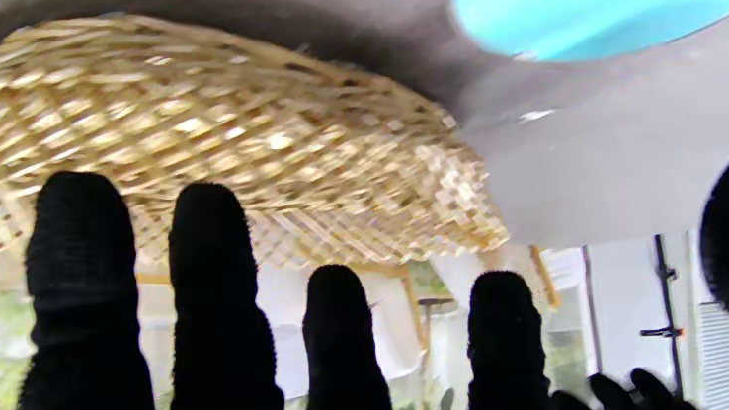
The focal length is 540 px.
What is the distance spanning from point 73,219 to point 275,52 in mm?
146

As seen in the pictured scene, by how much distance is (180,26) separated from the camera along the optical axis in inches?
7.98

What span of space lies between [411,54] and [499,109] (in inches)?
3.40

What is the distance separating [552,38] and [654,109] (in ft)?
0.635

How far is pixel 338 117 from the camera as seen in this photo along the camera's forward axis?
8.86 inches

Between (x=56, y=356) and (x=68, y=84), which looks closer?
(x=56, y=356)

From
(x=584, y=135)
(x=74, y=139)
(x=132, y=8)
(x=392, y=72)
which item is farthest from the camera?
(x=584, y=135)

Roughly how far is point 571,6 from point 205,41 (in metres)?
0.128

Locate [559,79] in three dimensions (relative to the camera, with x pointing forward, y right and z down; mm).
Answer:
(283, 99, -64)

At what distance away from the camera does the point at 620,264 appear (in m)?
1.800

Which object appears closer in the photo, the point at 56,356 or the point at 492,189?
the point at 56,356

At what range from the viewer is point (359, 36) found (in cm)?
22.8

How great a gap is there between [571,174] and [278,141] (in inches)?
13.14

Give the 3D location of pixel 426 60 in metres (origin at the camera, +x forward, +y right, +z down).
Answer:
(0.253, 0.028, -0.067)

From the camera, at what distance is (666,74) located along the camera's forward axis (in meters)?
0.290

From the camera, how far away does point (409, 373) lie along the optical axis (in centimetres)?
79.9

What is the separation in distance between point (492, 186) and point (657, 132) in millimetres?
134

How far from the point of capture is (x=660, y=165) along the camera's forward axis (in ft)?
1.522

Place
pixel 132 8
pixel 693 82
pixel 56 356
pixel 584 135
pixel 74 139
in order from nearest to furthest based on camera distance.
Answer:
1. pixel 56 356
2. pixel 74 139
3. pixel 132 8
4. pixel 693 82
5. pixel 584 135

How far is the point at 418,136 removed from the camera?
25.4 centimetres

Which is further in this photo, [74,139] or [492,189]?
[492,189]

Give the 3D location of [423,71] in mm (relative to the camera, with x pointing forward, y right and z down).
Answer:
(264, 28, -64)

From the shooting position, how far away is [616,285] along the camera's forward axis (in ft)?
5.813
